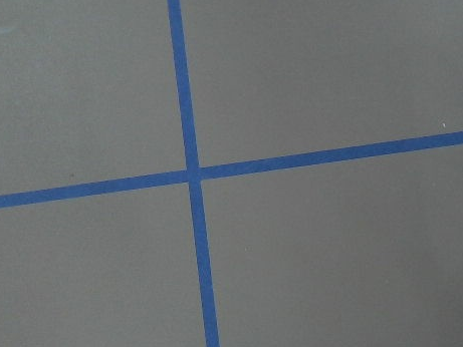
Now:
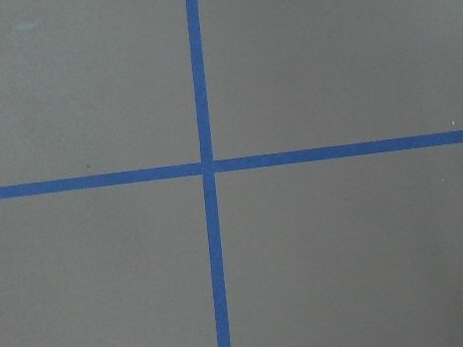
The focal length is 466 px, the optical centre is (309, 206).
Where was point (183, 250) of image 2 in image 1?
[170, 259]
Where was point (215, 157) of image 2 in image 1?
[201, 165]
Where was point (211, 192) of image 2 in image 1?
[198, 199]
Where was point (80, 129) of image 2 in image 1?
[63, 137]
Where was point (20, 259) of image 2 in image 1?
[6, 271]
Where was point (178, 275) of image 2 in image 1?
[166, 285]
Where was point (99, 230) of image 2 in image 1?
[85, 240]
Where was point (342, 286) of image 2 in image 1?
[333, 294]
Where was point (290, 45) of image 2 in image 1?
[276, 46]
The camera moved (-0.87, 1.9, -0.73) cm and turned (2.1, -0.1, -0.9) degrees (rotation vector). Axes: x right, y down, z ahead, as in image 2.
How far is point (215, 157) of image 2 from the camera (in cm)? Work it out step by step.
Same point in image 1: (201, 165)
Lens distortion: small
Corrected for the turn = (201, 165) rotated by (-2.1, 0.1, 0.9) degrees = (203, 180)
Parallax in y = 180 - 157 = 23 px
Pixels from centre = 180 - 206 = -26 px
Depth = (focal length · move down - pixels from centre · move ahead) / parallax = (466 · 1.9 - (-26) · (-0.73)) / 23 = (885.4 - 18.98) / 23 = 866.42 / 23 = 37.7 cm
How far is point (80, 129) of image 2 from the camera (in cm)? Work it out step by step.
Same point in image 1: (63, 137)
Lens distortion: small
Corrected for the turn = (63, 137) rotated by (-2.1, 0.1, 0.9) degrees = (66, 151)
Parallax in y = 151 - 129 = 22 px
Pixels from centre = 151 - 206 = -55 px
Depth = (focal length · move down - pixels from centre · move ahead) / parallax = (466 · 1.9 - (-55) · (-0.73)) / 22 = (885.4 - 40.15) / 22 = 845.25 / 22 = 38.4 cm
